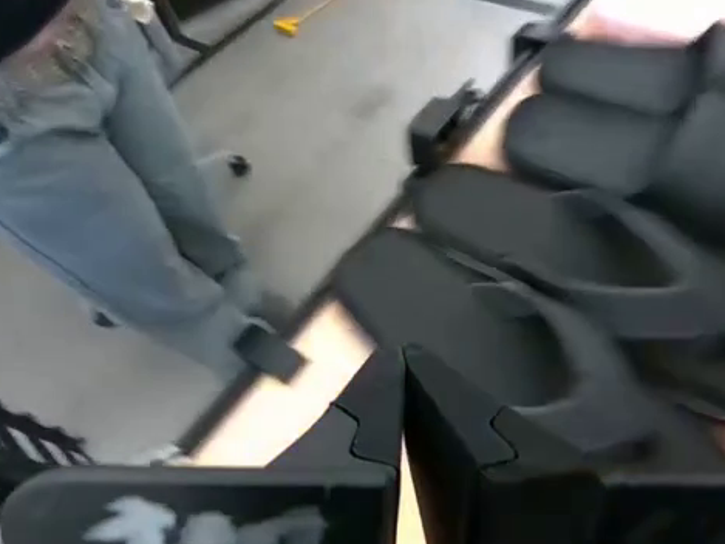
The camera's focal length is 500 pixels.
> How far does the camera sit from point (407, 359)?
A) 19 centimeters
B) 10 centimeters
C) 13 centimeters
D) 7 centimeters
B
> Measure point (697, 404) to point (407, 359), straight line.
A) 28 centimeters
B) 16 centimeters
A
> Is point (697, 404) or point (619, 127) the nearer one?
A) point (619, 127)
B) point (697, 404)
B
